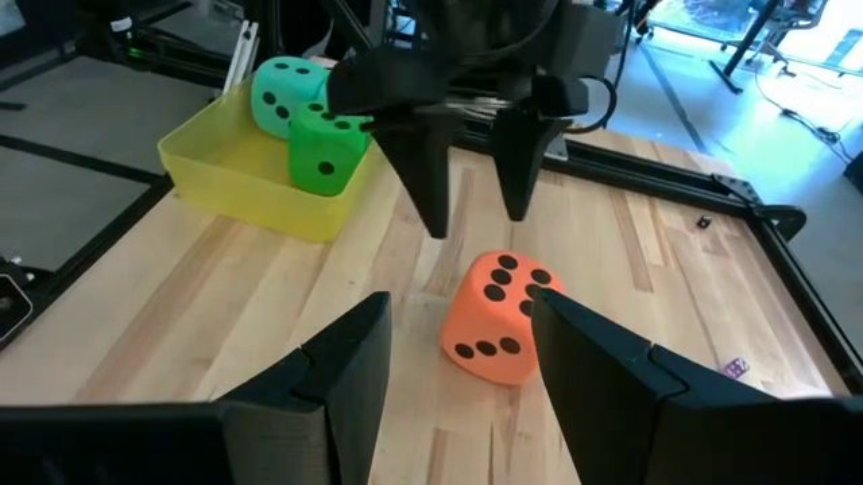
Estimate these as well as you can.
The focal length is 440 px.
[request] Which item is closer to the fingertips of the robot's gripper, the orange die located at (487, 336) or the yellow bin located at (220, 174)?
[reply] orange die
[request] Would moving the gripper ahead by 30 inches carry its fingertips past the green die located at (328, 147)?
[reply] yes
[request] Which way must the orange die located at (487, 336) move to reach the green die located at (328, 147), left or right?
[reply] left
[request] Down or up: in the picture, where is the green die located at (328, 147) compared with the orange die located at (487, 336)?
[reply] up
